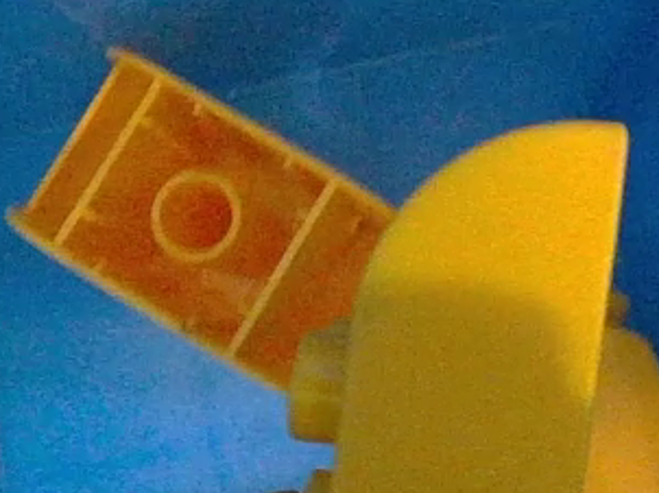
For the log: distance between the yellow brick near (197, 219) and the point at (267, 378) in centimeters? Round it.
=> ~3 centimetres.
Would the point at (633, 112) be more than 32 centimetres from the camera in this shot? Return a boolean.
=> False
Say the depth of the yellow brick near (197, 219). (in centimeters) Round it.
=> ~13 centimetres.
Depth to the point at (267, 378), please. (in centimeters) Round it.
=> ~12 centimetres.
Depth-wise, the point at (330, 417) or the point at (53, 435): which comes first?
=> The point at (330, 417).
